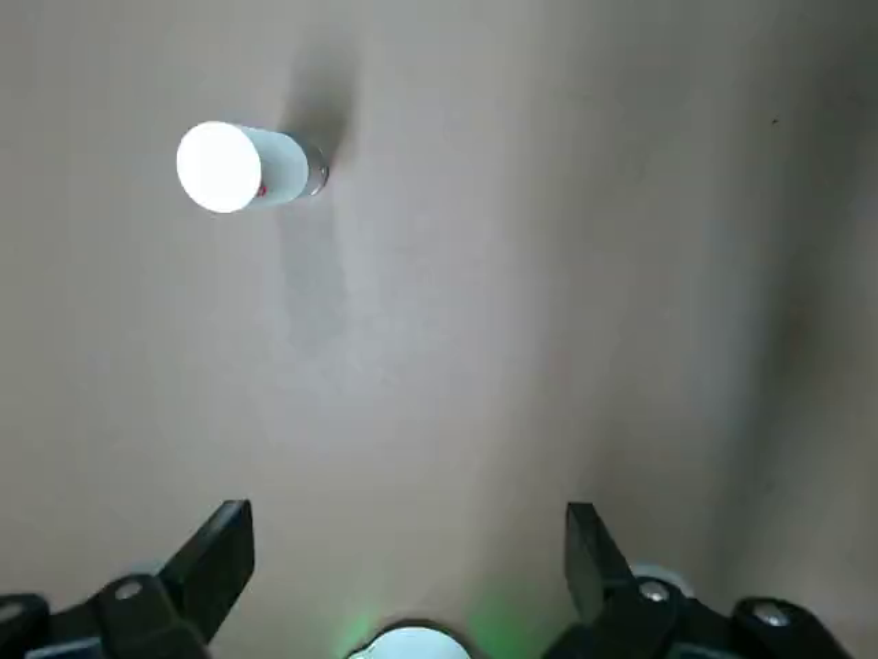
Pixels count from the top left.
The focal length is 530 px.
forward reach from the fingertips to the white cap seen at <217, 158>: 8.6 in
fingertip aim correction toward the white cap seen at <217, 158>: Left: 5.8 in, then up: 5.7 in
